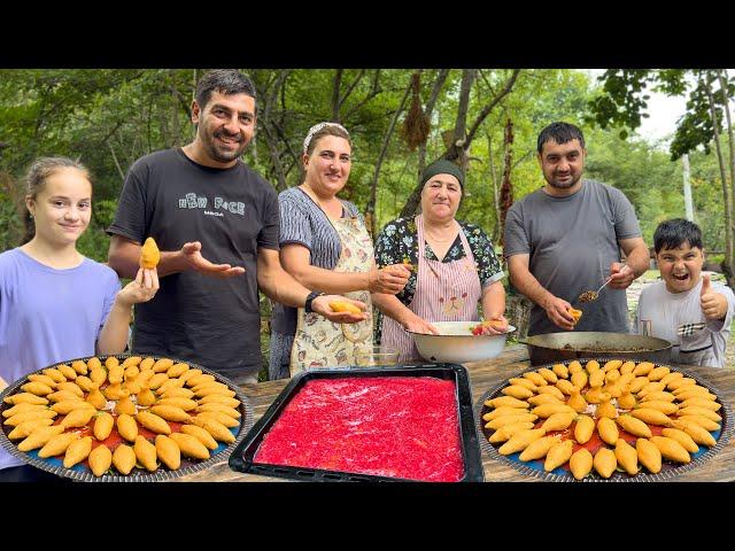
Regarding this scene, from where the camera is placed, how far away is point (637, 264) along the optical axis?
11.3 ft

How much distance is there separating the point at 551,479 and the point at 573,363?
89 cm

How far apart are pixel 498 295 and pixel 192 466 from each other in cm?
208

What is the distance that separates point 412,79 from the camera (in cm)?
757

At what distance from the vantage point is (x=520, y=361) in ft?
9.29

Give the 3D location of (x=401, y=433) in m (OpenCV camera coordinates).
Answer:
(0.11, 0.52, 2.00)

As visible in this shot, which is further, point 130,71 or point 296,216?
point 130,71

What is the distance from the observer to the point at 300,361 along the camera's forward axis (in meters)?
3.13

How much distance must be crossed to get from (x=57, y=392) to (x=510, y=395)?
1.57 m

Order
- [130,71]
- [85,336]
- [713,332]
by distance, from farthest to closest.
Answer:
[130,71], [713,332], [85,336]

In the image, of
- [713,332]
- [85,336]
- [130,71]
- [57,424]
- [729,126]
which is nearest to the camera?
[57,424]

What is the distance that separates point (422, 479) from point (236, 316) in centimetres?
147

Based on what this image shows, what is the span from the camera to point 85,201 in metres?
2.33

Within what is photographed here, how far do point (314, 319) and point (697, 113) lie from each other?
5.79 meters

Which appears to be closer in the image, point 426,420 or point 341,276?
point 426,420

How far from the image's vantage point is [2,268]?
2232 millimetres

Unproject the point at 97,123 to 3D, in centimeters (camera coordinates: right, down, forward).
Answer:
(-480, -270, 1073)

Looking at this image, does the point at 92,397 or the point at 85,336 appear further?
the point at 85,336

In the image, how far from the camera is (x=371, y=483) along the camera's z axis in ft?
4.99

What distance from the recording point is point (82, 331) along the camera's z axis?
7.73ft

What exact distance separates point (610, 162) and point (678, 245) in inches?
819

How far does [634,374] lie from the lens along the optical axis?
2.32 metres

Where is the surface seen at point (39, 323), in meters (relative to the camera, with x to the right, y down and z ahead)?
(-1.22, 0.18, 2.26)
